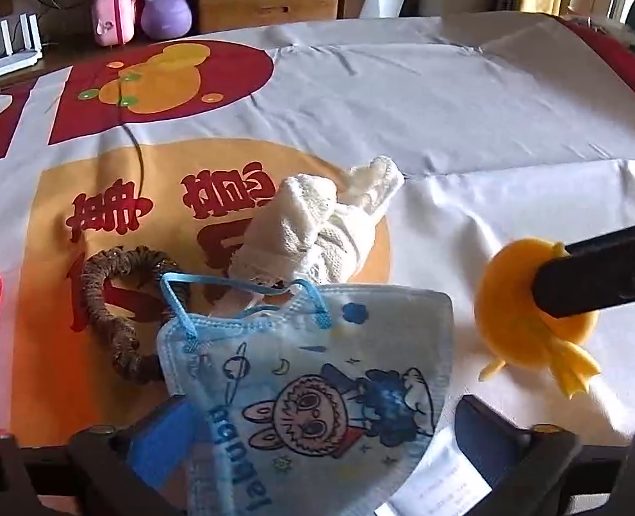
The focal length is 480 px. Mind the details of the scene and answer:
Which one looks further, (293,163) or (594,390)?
(293,163)

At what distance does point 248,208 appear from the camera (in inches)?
11.13

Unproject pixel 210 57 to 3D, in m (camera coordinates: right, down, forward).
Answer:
(-0.114, -0.215, 0.474)

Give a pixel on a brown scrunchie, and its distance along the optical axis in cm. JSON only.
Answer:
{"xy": [118, 297], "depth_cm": 22.1}

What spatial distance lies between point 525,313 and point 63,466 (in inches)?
5.50

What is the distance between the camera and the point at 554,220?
29.3 centimetres

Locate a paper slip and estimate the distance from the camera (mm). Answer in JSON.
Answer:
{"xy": [445, 489], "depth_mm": 153}

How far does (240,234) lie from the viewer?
0.857 feet

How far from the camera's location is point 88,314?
7.90 inches

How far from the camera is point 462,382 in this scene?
19.8 centimetres

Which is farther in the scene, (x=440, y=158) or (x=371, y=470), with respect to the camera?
(x=440, y=158)

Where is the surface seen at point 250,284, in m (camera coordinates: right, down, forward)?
(-0.030, 0.012, 0.215)

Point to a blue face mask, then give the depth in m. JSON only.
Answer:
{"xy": [323, 393], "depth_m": 0.156}

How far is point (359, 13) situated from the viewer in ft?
5.46

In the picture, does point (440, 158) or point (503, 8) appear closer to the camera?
point (440, 158)

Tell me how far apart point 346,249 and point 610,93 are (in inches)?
17.64

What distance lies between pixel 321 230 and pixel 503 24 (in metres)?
0.54

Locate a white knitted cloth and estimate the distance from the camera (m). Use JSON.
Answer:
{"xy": [316, 239], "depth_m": 0.215}

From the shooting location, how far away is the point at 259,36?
21.13 inches

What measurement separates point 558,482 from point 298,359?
10.5 centimetres

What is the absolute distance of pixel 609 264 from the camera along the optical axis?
11.4 cm
